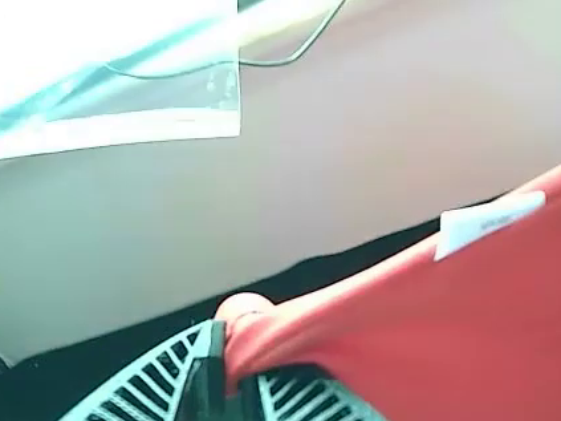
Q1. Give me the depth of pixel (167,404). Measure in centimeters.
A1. Around 10.5 cm.

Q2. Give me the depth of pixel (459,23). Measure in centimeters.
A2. Around 47.6 cm.

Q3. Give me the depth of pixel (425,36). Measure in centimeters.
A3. Around 48.2 cm.

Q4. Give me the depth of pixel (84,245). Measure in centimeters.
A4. Around 58.7 cm.

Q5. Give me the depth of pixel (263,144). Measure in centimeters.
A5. Around 53.0 cm.

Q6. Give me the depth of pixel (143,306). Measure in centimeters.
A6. Around 63.4 cm.

